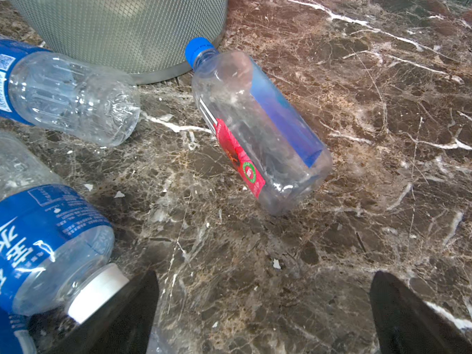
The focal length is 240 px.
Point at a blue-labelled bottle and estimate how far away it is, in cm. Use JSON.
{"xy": [280, 158], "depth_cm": 17.2}
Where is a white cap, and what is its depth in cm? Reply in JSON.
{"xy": [99, 290], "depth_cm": 13.9}
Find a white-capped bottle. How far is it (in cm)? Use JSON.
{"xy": [33, 239], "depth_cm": 13.3}
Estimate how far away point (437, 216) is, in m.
0.232
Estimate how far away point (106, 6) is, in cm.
18.6
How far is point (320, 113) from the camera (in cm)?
27.2
